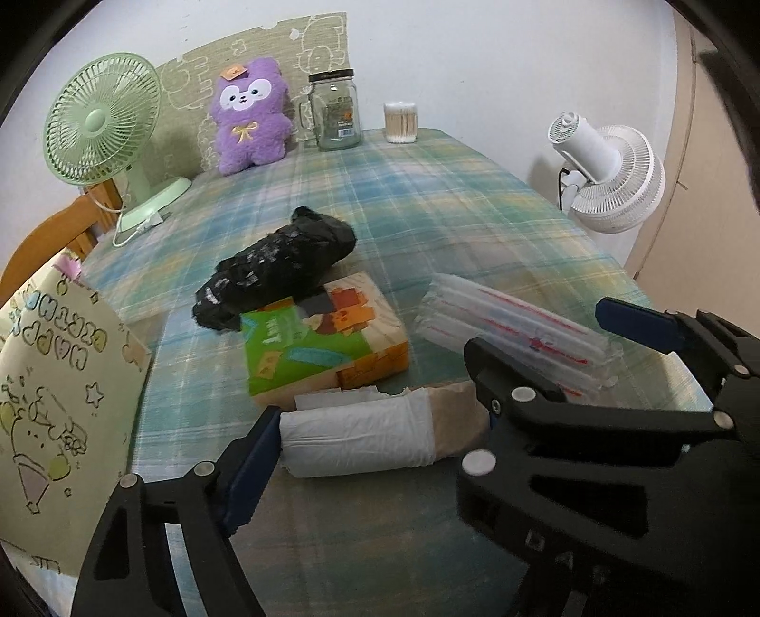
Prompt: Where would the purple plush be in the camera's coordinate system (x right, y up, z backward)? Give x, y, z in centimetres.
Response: [-21.6, 35.9, -32.2]

